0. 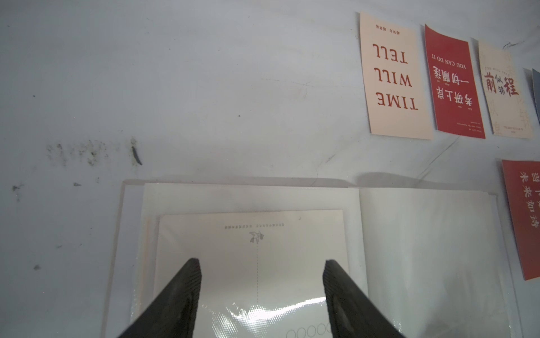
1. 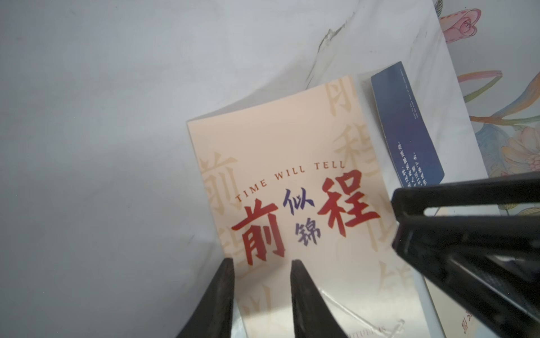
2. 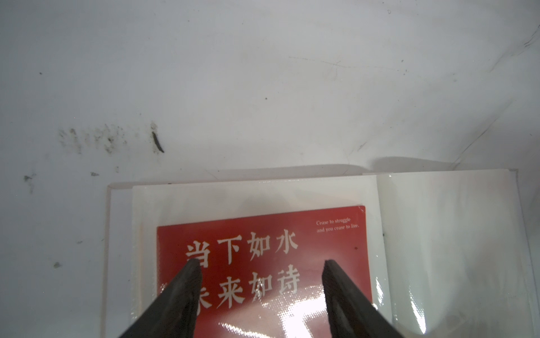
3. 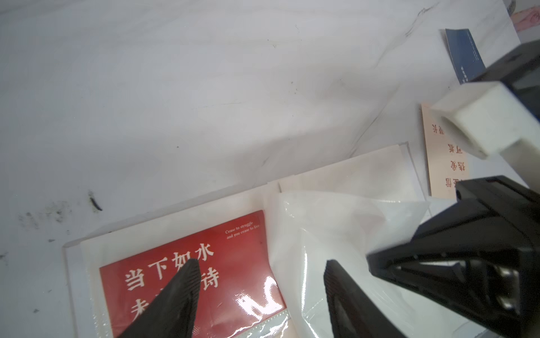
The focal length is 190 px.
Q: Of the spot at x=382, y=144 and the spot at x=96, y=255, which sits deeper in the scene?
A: The spot at x=382, y=144
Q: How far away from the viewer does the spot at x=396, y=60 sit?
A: 12.1in
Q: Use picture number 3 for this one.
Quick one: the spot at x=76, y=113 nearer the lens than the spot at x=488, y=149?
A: No
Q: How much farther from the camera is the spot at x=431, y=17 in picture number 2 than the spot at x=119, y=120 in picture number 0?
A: 3.0in
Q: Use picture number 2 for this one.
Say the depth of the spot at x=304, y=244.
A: 5.1in
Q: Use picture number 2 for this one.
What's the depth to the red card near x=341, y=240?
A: 5.4in
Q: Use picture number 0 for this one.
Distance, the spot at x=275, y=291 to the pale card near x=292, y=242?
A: 1.4in
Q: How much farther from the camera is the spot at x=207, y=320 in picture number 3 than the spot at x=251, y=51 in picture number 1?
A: 1.7in
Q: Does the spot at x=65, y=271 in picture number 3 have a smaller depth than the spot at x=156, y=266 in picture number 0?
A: No
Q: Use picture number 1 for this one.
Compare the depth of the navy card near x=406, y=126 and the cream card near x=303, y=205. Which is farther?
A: The navy card
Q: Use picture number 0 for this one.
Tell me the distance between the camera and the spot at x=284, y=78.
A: 7.2in
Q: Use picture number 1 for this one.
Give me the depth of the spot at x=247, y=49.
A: 4.8in
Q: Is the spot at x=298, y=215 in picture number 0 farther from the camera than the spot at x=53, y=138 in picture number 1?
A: Yes
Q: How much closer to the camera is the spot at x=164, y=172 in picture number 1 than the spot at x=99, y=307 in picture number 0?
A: 1.1in
